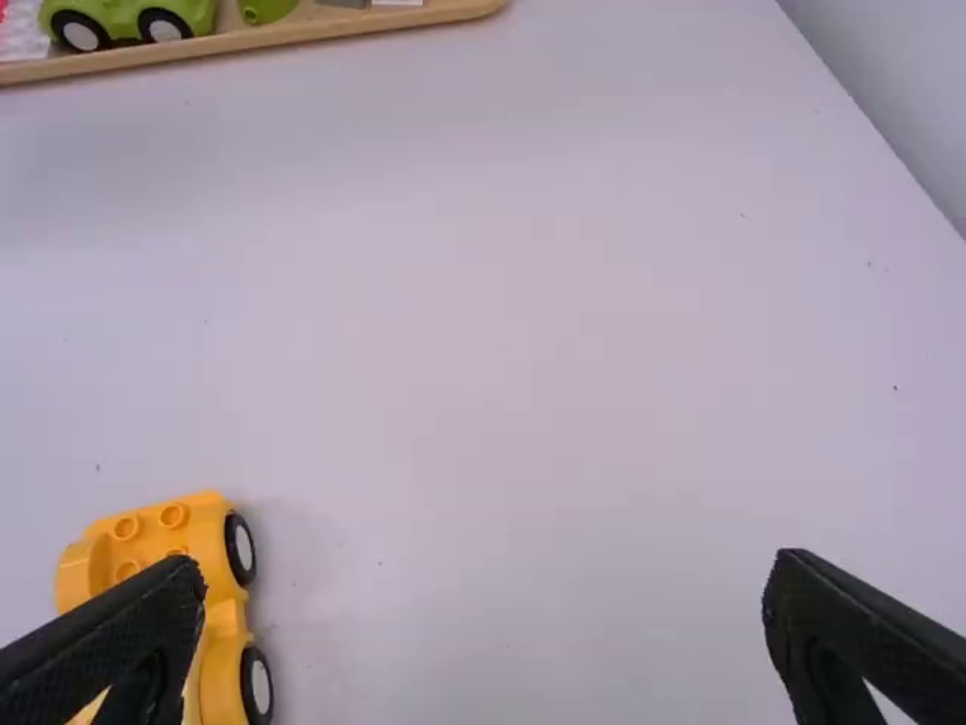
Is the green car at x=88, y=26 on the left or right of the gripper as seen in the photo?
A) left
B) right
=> A
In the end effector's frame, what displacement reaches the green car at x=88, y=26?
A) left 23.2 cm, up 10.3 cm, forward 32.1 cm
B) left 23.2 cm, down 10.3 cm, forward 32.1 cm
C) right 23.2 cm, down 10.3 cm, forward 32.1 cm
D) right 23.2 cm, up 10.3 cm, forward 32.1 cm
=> A
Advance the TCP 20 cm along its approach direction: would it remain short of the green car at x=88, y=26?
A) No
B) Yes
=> B
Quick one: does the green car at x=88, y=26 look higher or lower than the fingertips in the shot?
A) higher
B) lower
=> A
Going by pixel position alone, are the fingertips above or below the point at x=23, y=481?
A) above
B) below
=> B
